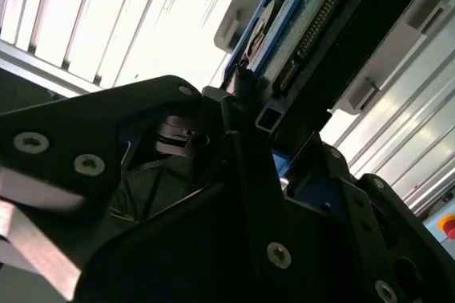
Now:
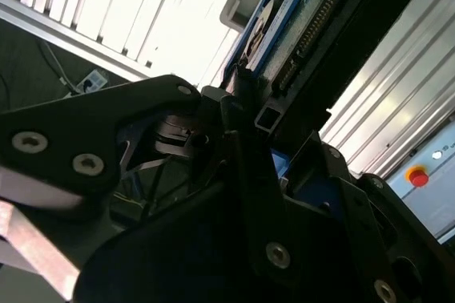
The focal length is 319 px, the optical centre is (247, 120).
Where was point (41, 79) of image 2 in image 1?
[28, 90]
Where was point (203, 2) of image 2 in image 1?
[194, 21]
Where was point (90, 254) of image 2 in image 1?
on the gripper
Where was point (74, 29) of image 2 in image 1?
[32, 54]
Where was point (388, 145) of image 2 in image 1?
[416, 186]
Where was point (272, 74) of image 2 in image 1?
moved
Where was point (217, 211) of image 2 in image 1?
on the gripper
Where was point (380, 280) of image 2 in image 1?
on the gripper
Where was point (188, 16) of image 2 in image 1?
[175, 37]
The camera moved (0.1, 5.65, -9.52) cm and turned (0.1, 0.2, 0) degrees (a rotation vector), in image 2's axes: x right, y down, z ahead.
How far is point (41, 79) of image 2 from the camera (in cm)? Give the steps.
Match in image 1: (28, 90)
Lens distortion: small
Corrected for the turn = (28, 90) rotated by (-0.1, -0.2, 0) degrees = (26, 90)
Disparity in x = 26 - 41 = -15 px
Pixels from centre = 26 - 247 = -221 px
Depth = (focal length * move right - pixels from centre * move ahead) / disparity = (319 * 0.1 - (-221) * (-9.52)) / (-15) = (31.9 - 2103.92) / (-15) = -2072.02 / (-15) = 138.1 cm
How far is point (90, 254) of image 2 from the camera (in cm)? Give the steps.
Match in image 1: it moves with the camera, so can't triangulate
Depth ~ 6.3 cm
